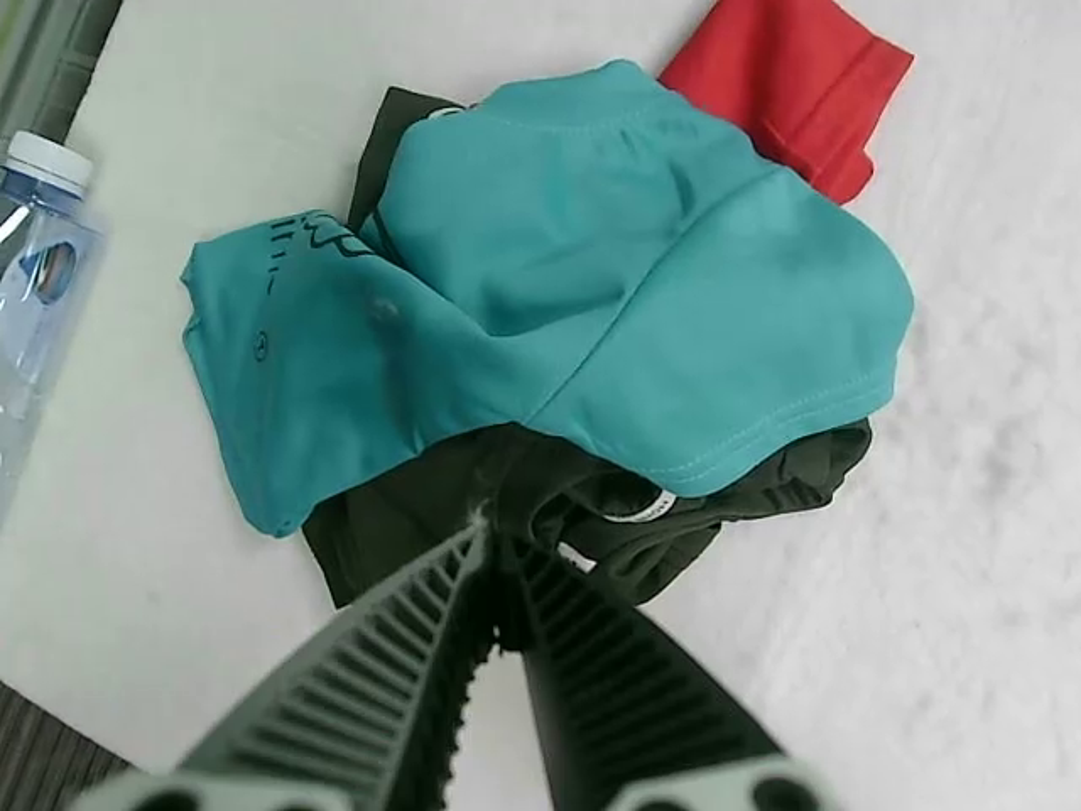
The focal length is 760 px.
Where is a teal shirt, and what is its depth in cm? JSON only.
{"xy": [610, 279], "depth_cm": 22.7}
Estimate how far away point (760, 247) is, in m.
0.234
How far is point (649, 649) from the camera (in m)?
0.098
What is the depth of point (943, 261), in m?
0.274
